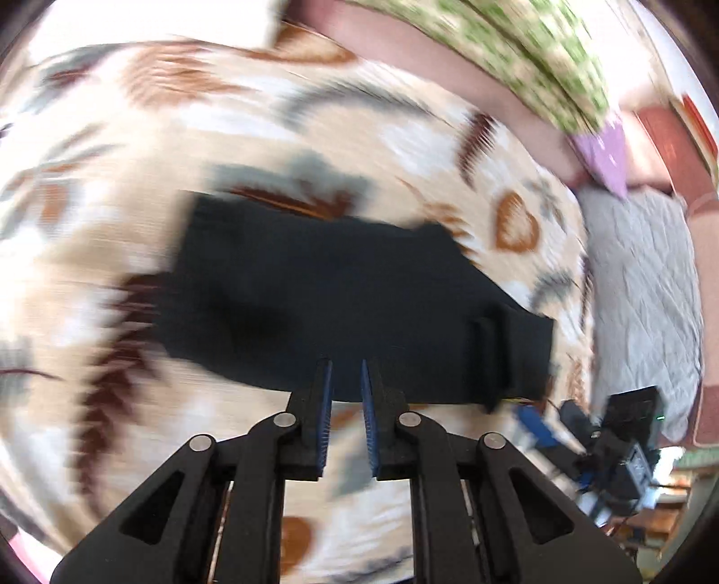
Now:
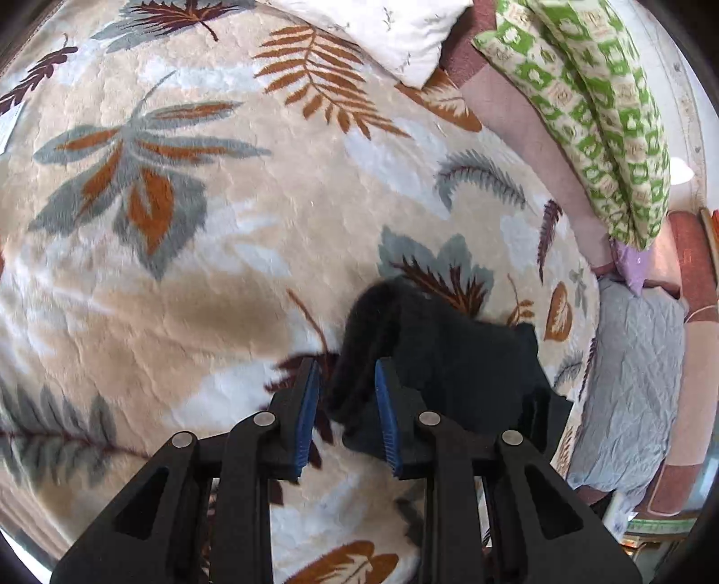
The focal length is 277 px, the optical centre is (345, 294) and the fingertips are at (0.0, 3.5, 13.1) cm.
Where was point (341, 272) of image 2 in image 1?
[170, 208]
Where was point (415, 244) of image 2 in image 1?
[255, 170]
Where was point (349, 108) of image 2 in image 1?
[190, 89]
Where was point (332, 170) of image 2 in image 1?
[166, 138]
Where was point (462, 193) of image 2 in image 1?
[322, 118]
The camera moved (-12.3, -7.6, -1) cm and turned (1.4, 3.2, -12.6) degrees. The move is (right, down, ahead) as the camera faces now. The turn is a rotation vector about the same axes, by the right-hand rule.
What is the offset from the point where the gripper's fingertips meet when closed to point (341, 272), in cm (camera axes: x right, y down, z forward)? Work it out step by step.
In image 1: (170, 208)
Lens distortion: too large to triangulate
Depth by eye ~ 18.0 cm
Right of the camera = (x - centre x) * depth / focal length = (341 - 345) * 18.0 / 277 = -0.3 cm
Down from the camera = (y - centre y) * depth / focal length = (272 - 294) * 18.0 / 277 = -1.4 cm
From the fingertips = (right, down, depth) - fingertips = (-0.3, -1.4, 18.0) - (0.0, 3.5, 13.1) = (-0.3, -4.9, 4.9) cm
Between the fingers? no
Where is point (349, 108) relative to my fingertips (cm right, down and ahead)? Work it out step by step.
In image 1: (190, 89)
Lens distortion: too large to triangulate
Depth by eye ~ 20.0 cm
Right of the camera ~ 0.4 cm
Down from the camera ~ -16.1 cm
From the fingertips = (right, down, depth) - fingertips = (0.4, -16.1, 20.0) - (0.0, 3.5, 13.1) = (0.4, -19.6, 6.9) cm
Between the fingers? no
